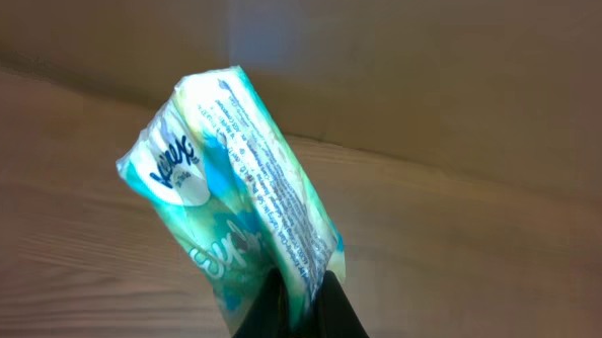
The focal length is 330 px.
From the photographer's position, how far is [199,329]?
15.25 inches

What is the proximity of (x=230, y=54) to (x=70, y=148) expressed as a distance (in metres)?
0.277

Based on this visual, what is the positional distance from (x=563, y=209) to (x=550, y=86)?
9.96 inches

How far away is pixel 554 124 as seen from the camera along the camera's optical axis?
0.424m

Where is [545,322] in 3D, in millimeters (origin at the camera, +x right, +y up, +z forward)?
(328, -206, 431)

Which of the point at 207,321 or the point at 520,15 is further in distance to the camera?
the point at 207,321

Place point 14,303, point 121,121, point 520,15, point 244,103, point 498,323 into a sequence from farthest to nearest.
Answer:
point 121,121, point 498,323, point 14,303, point 520,15, point 244,103

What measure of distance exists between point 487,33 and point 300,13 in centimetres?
19.4

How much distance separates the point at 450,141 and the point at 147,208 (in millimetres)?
446

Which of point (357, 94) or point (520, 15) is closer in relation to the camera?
point (520, 15)

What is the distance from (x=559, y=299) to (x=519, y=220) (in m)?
0.116

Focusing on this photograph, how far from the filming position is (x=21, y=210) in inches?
16.87

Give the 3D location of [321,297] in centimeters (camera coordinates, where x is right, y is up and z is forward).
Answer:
(0.5, -3.0, 7.6)

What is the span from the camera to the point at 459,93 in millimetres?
405

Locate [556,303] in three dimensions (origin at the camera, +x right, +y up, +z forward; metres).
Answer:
(0.354, -0.186, 0.444)

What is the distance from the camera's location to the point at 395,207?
48.6 centimetres

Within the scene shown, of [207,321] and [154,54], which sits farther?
[154,54]

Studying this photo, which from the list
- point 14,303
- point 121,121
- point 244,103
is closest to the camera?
point 244,103

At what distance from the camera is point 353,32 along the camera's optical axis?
355 mm

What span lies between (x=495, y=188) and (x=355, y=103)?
10.81 inches

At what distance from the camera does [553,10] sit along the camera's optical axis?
29.6 cm

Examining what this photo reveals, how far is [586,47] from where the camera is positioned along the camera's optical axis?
1.056 feet

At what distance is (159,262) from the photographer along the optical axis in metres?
0.417
